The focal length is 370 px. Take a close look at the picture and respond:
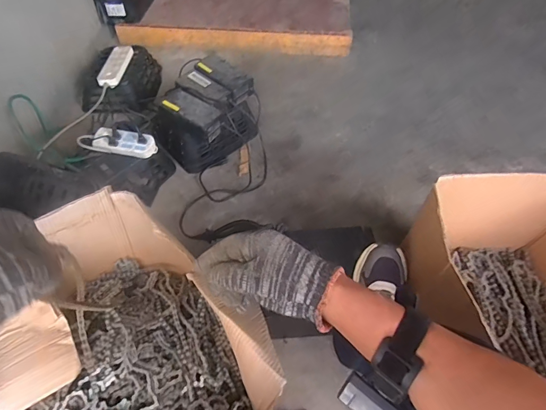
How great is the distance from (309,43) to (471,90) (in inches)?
26.65

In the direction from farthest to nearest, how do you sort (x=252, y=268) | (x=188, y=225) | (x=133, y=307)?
(x=188, y=225), (x=133, y=307), (x=252, y=268)

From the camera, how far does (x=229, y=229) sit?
1018 millimetres

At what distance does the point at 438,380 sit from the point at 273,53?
138.9 cm

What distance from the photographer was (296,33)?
1.485 meters

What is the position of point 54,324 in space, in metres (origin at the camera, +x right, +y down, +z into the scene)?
(-0.402, 0.219, 0.644)

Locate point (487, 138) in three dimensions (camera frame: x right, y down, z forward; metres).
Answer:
(0.733, -0.227, 1.329)

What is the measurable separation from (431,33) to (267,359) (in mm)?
1526

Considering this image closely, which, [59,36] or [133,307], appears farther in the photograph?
[59,36]

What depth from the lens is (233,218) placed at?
3.614ft

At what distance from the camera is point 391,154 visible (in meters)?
1.288

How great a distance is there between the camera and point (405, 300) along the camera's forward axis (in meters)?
0.361

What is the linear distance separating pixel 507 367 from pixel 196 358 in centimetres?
55.5

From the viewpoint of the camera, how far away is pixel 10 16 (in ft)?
3.382

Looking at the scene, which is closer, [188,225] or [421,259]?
[421,259]

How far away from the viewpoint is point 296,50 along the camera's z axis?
4.988ft

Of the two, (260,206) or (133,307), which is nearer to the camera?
(133,307)

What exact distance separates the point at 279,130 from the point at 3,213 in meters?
1.238

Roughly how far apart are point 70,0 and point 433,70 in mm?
1455

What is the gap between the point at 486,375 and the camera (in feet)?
0.989

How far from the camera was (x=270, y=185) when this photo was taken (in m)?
1.173

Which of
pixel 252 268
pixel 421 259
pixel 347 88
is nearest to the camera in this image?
pixel 252 268

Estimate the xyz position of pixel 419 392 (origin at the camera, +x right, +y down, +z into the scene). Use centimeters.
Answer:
(12.1, 15.6, 31.6)
